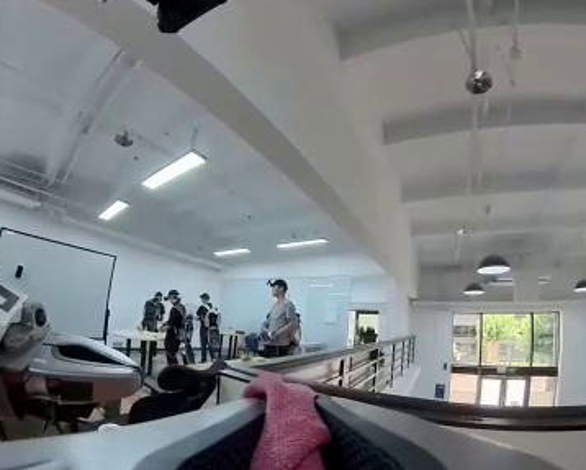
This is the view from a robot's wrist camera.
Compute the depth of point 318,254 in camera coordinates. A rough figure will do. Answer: Point 318,254 sits about 6.0 metres away.
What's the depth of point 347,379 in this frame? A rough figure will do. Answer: Depth: 2.1 metres.
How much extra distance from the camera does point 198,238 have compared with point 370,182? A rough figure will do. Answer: It's 4.3 metres farther away.
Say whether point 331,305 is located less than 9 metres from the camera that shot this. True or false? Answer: True
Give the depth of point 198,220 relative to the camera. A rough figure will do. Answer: It's 6.4 metres away.
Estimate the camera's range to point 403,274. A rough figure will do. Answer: Its depth is about 4.4 metres.
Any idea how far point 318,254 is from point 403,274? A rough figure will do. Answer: Estimated: 2.2 metres.
